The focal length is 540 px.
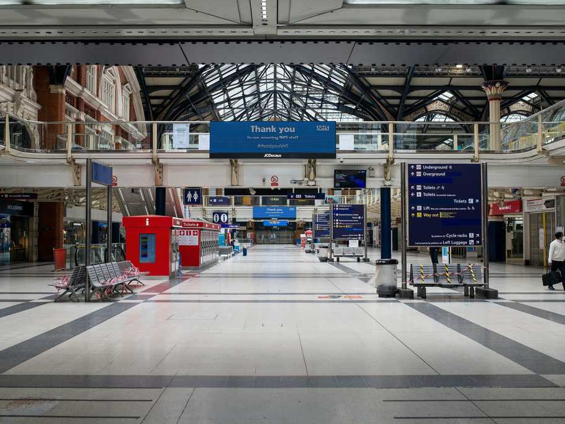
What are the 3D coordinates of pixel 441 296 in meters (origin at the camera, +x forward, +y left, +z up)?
(13.77, -4.01, -2.14)

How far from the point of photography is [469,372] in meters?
6.24

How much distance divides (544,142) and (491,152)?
115 inches

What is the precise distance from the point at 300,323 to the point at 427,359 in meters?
3.13

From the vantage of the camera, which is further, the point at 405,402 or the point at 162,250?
the point at 162,250

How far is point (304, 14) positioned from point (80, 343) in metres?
5.71

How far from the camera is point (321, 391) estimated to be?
5.47 meters

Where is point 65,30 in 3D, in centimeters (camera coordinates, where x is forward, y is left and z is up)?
(489, 198, 165)

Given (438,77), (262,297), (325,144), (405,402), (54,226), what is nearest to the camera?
(405,402)

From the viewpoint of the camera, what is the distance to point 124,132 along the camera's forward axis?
67.0 ft

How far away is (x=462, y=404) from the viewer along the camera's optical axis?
5.10m

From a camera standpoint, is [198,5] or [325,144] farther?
[325,144]

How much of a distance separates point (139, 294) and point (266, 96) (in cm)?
4448

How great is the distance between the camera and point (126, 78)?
44.7 meters

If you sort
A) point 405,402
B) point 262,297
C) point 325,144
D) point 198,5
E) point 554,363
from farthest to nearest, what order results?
1. point 325,144
2. point 262,297
3. point 554,363
4. point 405,402
5. point 198,5

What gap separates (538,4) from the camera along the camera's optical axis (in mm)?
4396

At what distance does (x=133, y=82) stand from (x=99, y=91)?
351 inches

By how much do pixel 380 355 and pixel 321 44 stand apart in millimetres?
4044

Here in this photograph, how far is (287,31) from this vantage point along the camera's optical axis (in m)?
4.99

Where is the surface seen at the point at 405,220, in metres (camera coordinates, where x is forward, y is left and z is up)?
(13.37, -3.02, -0.21)

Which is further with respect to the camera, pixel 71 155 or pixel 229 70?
pixel 229 70

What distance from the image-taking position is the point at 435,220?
13.3 meters

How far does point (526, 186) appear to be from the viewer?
66.6 ft
